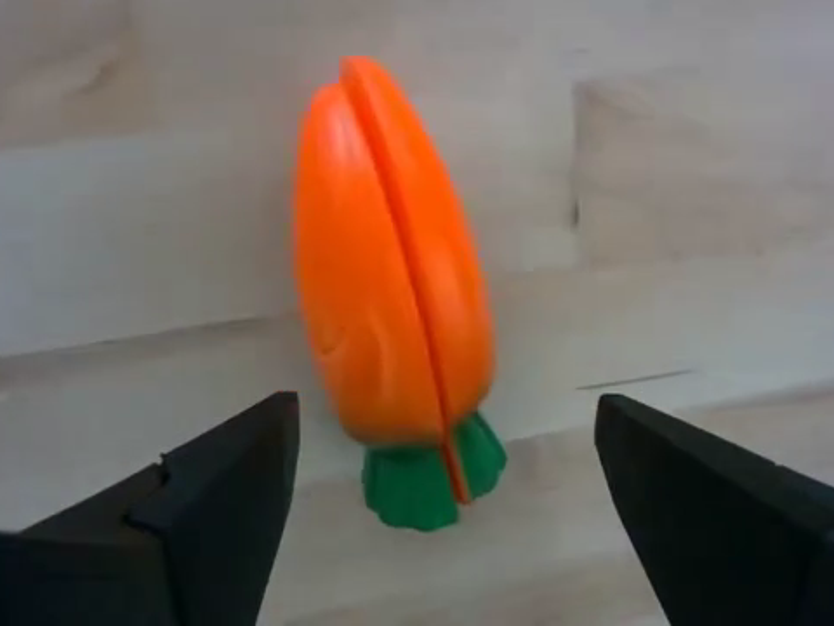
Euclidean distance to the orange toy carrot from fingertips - 3.1 cm.
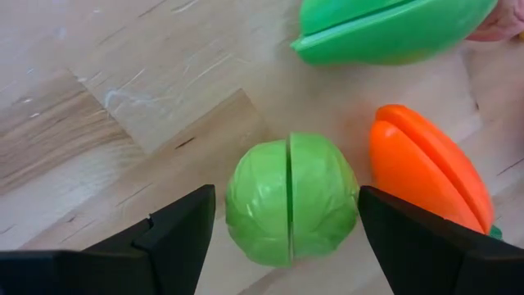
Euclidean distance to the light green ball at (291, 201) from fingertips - 2.3 cm.
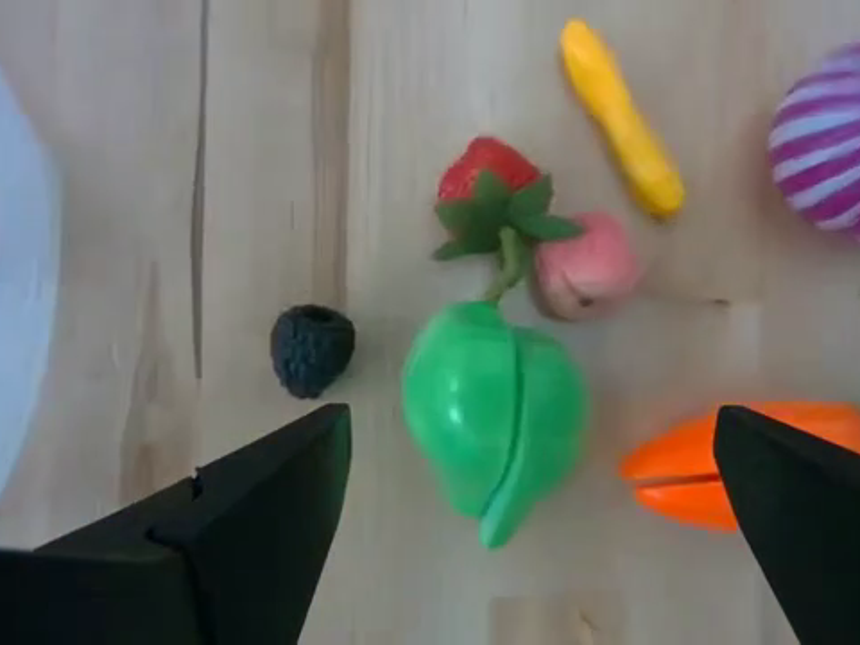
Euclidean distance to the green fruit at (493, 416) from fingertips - 2.5 cm.
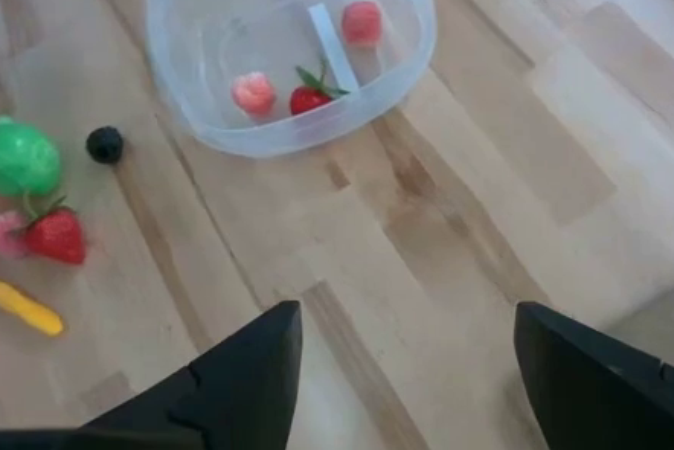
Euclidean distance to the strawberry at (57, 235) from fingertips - 28.1 cm.
